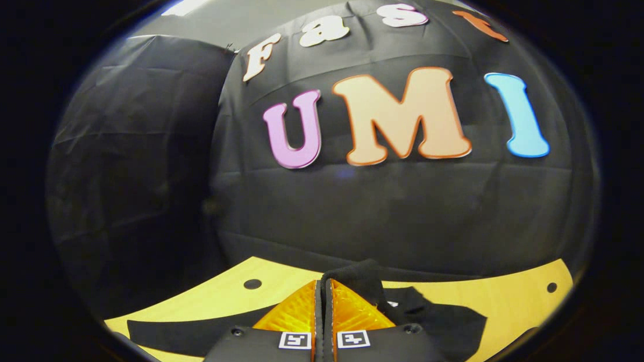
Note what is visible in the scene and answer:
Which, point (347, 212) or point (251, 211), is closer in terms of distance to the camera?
point (347, 212)

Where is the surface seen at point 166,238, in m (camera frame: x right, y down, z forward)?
(-0.857, 0.310, 0.739)

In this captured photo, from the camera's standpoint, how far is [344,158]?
0.574 m

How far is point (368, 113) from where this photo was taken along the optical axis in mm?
527

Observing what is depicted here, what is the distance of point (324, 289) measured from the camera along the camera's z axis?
113 mm

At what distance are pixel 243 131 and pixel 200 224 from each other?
2.008 ft

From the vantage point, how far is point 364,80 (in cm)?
52.4

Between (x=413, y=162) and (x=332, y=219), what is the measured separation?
1.046 feet

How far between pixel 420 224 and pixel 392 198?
0.116 m

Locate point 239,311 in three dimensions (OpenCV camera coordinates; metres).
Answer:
(-0.174, 0.299, 0.280)

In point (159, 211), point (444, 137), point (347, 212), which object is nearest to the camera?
point (444, 137)

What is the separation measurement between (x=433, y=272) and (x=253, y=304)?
0.502m

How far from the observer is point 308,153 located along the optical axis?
0.647 metres

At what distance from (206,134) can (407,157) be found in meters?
0.969

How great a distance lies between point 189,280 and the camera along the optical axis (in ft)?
2.550

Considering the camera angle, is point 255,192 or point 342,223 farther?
point 255,192

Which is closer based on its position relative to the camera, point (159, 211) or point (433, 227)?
point (433, 227)

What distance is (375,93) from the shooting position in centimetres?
51.1

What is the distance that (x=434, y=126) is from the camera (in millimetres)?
436

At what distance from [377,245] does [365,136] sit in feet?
1.210

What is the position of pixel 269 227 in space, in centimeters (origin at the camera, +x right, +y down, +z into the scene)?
(-21.8, 21.5, 75.3)

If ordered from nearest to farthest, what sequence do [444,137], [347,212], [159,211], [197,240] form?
1. [444,137]
2. [347,212]
3. [159,211]
4. [197,240]

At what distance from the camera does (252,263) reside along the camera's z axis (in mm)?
533
